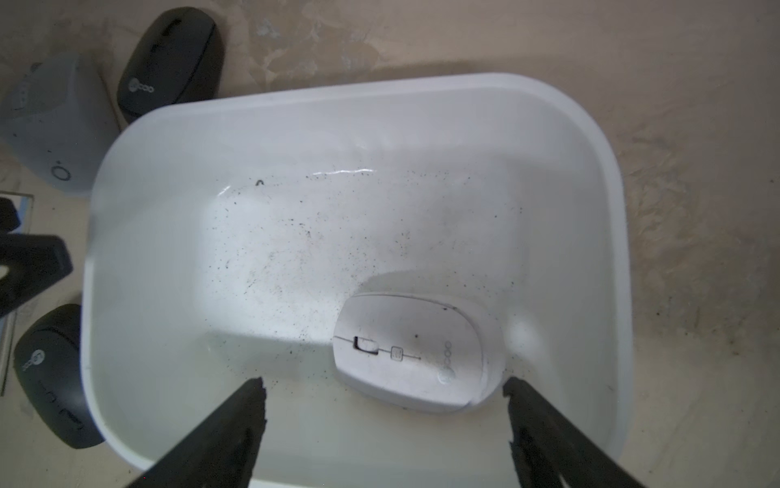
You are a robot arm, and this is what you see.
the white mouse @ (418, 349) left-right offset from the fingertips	right by 1.7 cm
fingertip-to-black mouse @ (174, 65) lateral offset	left by 15.1 cm
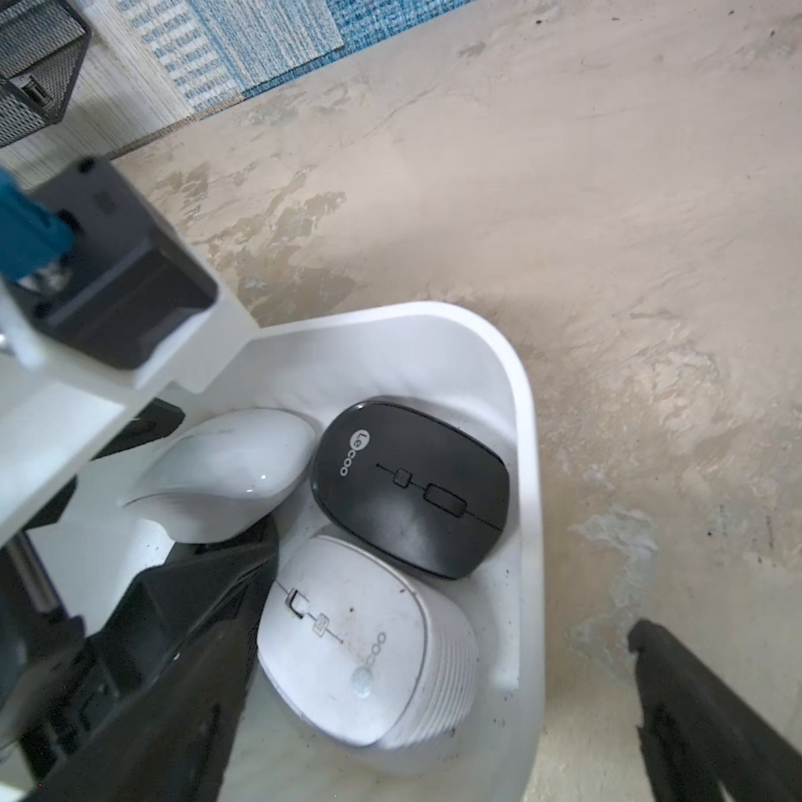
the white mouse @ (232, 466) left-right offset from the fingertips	left by 10.4 cm
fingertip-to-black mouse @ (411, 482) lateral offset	left by 1.2 cm
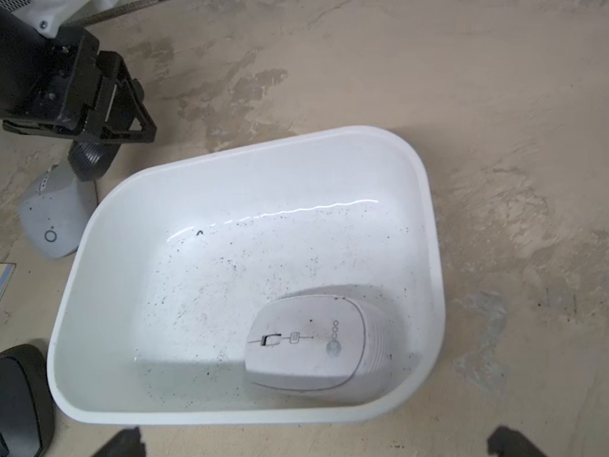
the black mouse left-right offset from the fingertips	left by 23.3 cm
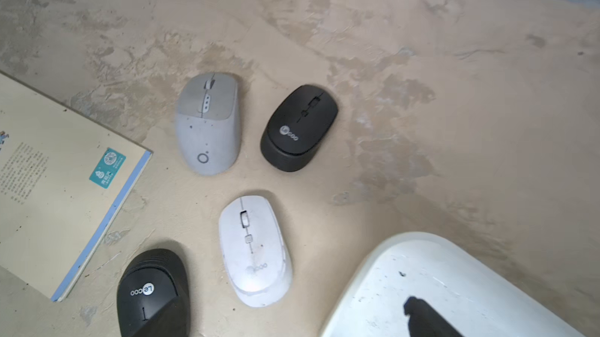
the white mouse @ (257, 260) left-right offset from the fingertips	left by 3.8 cm
